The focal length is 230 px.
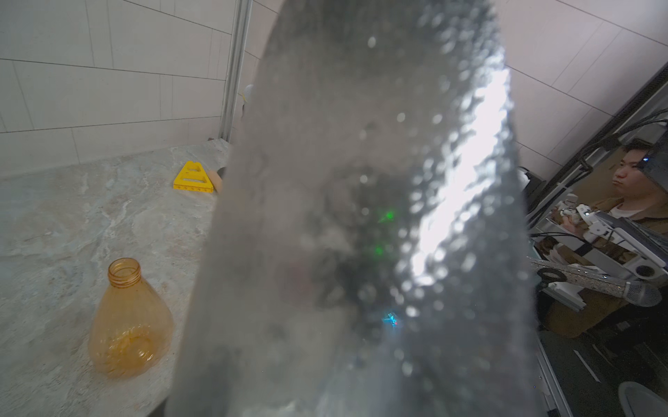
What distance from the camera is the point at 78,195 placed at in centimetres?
47.5

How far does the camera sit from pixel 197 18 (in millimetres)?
645

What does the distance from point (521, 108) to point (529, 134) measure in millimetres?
67

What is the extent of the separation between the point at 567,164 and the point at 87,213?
1.046m

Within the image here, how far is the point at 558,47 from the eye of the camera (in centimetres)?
53.0

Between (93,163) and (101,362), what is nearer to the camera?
(101,362)

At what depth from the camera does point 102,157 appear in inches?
23.92

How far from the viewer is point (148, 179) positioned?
1.921 feet

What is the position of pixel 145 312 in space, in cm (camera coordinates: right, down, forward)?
(-24.3, 12.0, 31.8)

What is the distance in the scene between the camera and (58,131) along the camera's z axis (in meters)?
0.516

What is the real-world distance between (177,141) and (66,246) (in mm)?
480

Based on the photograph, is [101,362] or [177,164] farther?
[177,164]

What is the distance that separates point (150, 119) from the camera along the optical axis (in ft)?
2.201

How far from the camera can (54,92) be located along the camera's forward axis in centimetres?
48.1

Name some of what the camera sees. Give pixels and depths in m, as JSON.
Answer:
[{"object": "amber bottle", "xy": [129, 317], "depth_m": 0.302}]

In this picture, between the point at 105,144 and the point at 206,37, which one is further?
the point at 206,37

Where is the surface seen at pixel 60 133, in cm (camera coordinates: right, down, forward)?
(-58.7, -17.9, 51.9)

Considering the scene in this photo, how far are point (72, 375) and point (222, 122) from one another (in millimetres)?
818
